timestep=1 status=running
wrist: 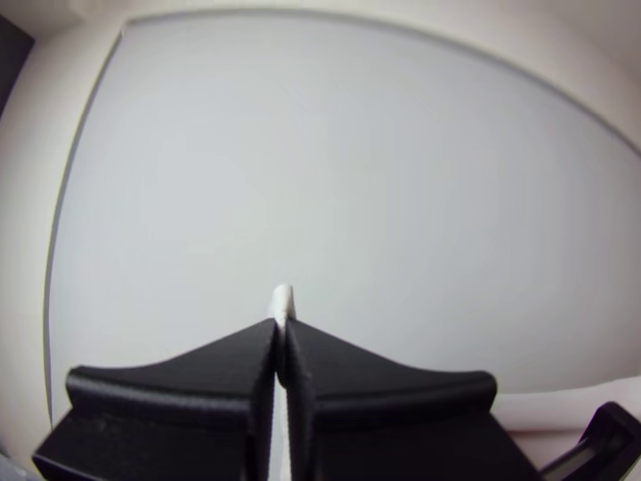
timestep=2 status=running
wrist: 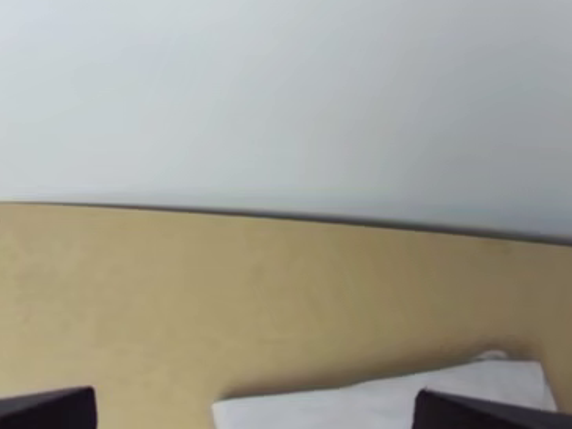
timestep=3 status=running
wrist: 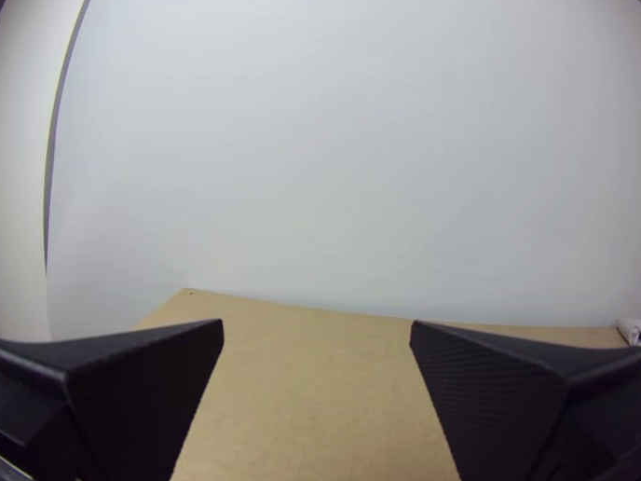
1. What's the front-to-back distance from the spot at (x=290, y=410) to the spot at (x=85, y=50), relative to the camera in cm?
20.5 cm
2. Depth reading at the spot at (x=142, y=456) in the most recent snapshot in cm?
5.2 cm
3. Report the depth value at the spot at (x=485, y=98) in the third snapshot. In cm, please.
52.8 cm
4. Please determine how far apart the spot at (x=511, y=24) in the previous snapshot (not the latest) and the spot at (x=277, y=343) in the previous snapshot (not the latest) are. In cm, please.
36.1 cm
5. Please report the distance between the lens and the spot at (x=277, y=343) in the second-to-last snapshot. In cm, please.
49.9 cm
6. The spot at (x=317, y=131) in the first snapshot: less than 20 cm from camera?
no
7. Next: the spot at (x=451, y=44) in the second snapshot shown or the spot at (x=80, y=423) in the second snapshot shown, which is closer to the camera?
the spot at (x=80, y=423) in the second snapshot shown
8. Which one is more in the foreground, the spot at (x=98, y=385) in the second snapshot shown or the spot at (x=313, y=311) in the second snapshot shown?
the spot at (x=98, y=385) in the second snapshot shown
